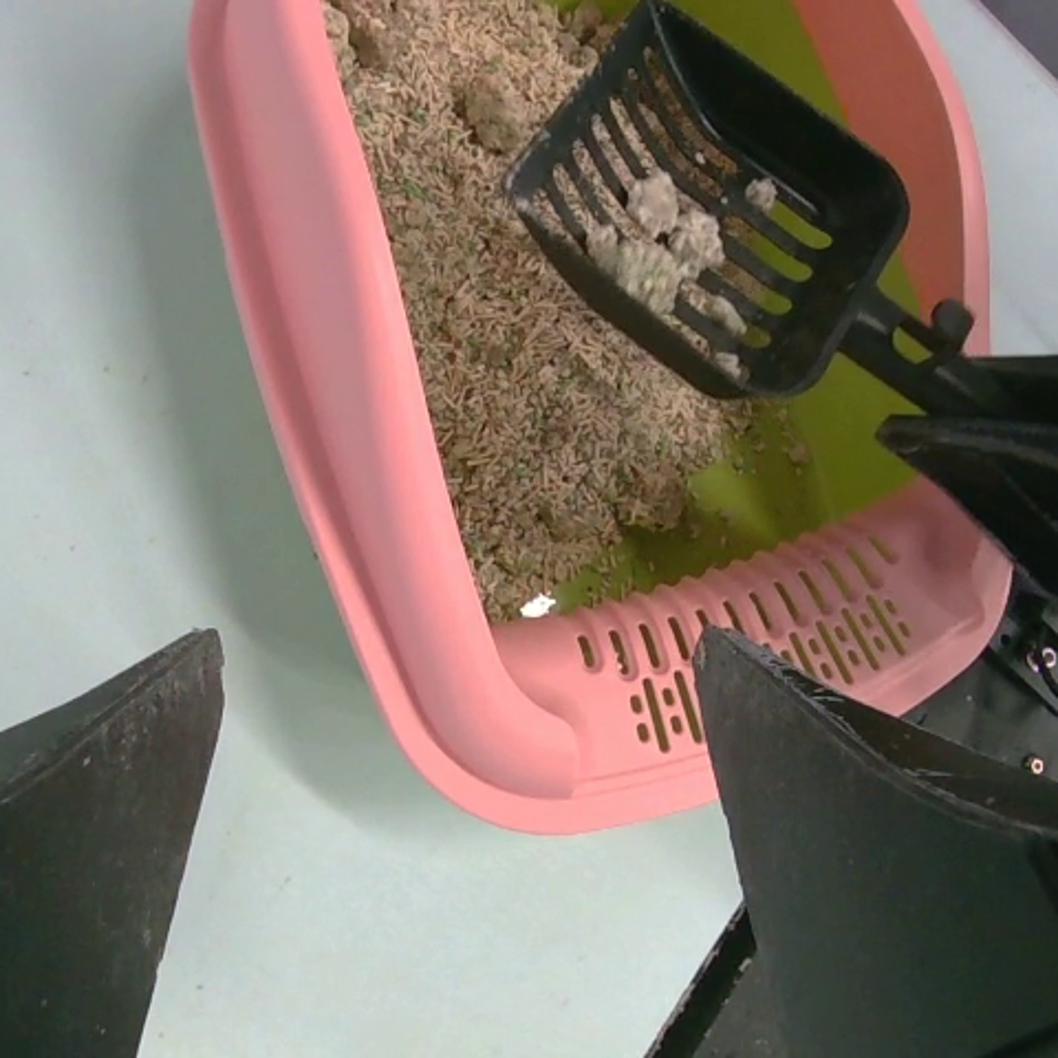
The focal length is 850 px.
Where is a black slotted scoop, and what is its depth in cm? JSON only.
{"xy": [673, 104], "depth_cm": 27.9}
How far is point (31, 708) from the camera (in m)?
0.33
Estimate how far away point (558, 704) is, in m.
0.28
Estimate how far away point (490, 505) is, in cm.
36.8
